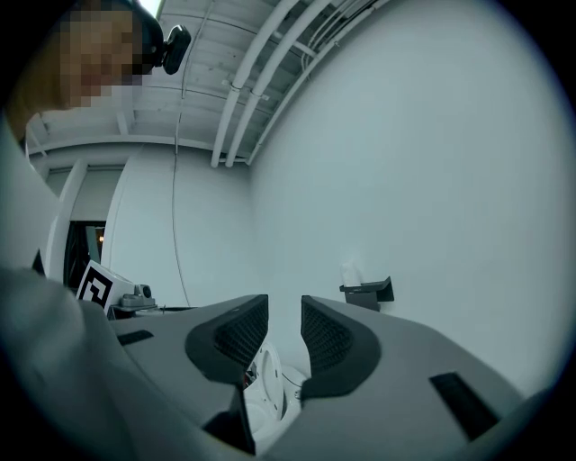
What's the camera's distance to point [242, 130]?
112.4 centimetres
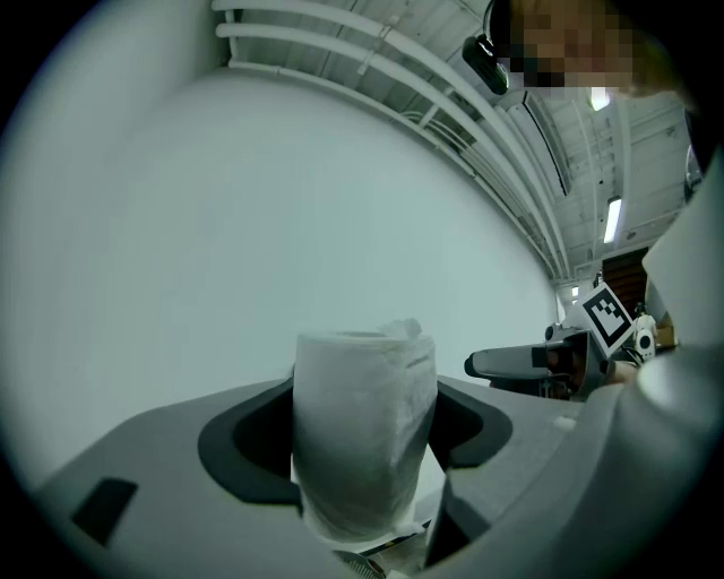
What's the camera's distance to point [317, 253]?
50.9 centimetres
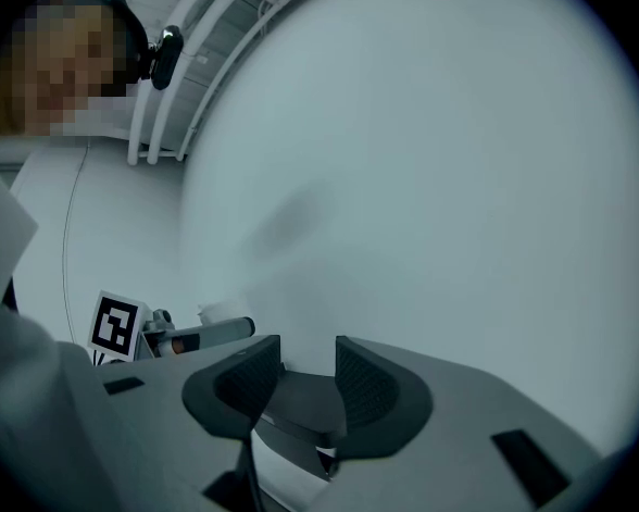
What's the camera's distance to point [271, 369]?
9.4 centimetres
